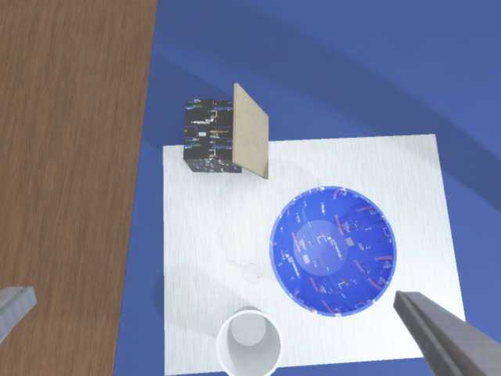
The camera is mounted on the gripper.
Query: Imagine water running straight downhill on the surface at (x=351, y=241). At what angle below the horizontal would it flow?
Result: 38 degrees.
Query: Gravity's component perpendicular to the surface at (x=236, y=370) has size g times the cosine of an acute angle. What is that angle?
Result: 80 degrees.
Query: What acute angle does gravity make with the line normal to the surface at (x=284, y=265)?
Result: 50 degrees.
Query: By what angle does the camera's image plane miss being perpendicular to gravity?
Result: 10 degrees.
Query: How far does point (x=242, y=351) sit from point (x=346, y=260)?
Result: 7.6 inches.
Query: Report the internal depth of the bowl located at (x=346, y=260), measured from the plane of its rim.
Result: 2.4 inches.
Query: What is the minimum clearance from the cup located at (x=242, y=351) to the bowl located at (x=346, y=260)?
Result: 1.3 inches.
